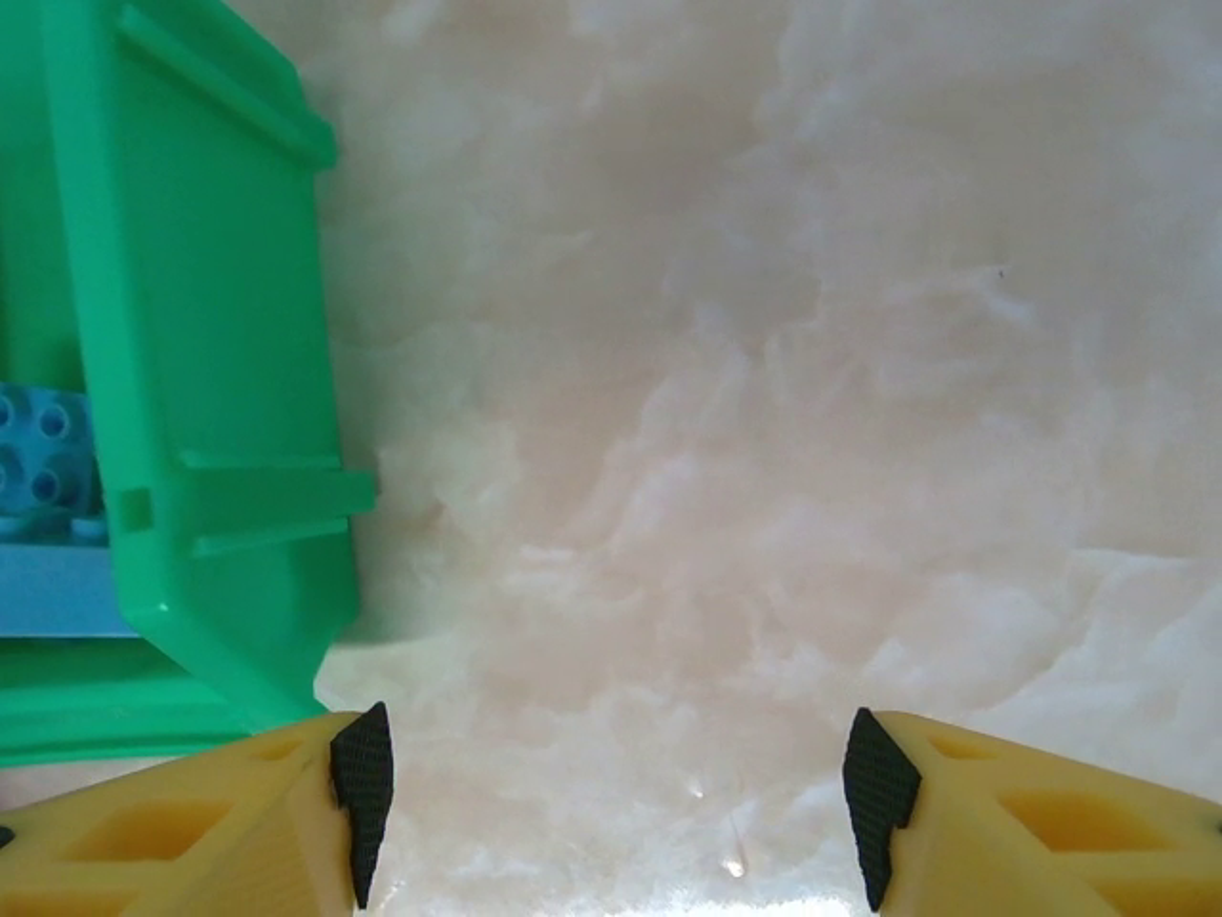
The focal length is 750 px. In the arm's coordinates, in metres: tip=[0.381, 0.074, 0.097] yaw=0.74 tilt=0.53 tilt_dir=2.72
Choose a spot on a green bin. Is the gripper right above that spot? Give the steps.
Green bin: at (191, 383)
Spot straight below the gripper: (695, 625)
Error right in the image: about -0.082 m
Error up in the image: about 0.052 m
Image right, in the arm's axes = (cos(yaw), sin(yaw)) = (cos(0.74), sin(0.74)) = (0.738, 0.674)
Image up, in the arm's axes = (-sin(yaw), cos(yaw)) = (-0.674, 0.738)
Move = error right * image right + error up * image up = -0.082 * (0.738, 0.674) + 0.052 * (-0.674, 0.738) = (-0.096, -0.017) m
New position = tip + move = (0.381, 0.074) + (-0.096, -0.017) = (0.285, 0.057) m
Length of the move = sqrt((-0.096)^2 + (-0.017)^2) = 0.097 m
Lined up (within 0.02 m)? 0.097 >= 0.02, so no
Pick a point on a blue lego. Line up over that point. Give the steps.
Blue lego: at (39, 459)
Spot straight below the gripper: (695, 625)
Error right in the image: about -0.160 m
Error up in the image: about 0.040 m
Image right, in the arm's axes = (cos(yaw), sin(yaw)) = (cos(0.74), sin(0.74)) = (0.738, 0.674)
Image up, in the arm's axes = (-sin(yaw), cos(yaw)) = (-0.674, 0.738)
Move = error right * image right + error up * image up = -0.160 * (0.738, 0.674) + 0.040 * (-0.674, 0.738) = (-0.145, -0.078) m
New position = tip + move = (0.381, 0.074) + (-0.145, -0.078) = (0.236, -0.004) m
Length of the move = sqrt((-0.145)^2 + (-0.078)^2) = 0.165 m
Lined up before moving (within 0.02 m)? 0.165 >= 0.02, so no
